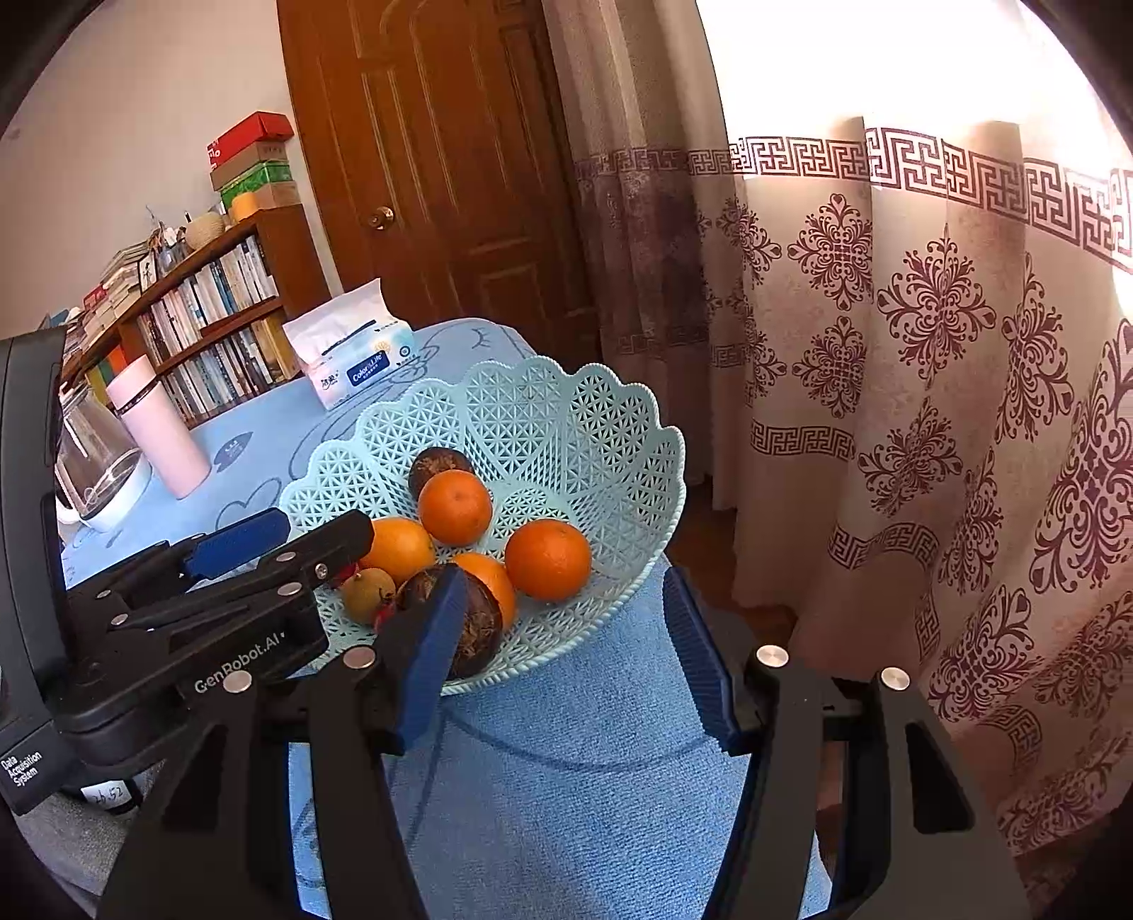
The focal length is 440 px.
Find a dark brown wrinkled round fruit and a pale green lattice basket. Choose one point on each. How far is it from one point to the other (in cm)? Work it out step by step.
Dark brown wrinkled round fruit: pixel (430, 461), depth ≈ 25.3 cm
Pale green lattice basket: pixel (580, 449), depth ≈ 25.5 cm
Gap across the image ≈ 9.0 cm
Depth gap = 25.5 - 25.3 = 0.2 cm
Distance = √(gap across the image² + depth gap²) = √(9.0² + 0.2²) = 9.0 cm
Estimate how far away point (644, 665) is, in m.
0.160
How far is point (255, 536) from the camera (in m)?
0.161
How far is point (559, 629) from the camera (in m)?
0.167
